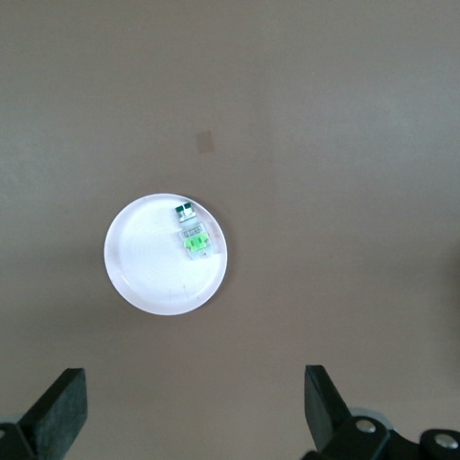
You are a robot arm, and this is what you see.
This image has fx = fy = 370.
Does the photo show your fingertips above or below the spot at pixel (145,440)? In the photo, the fingertips are above the spot at pixel (145,440).
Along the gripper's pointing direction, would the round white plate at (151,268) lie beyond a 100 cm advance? no
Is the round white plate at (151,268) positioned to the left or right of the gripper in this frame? Left, no doubt.
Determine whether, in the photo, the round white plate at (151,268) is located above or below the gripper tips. In the photo, the round white plate at (151,268) is above the gripper tips.
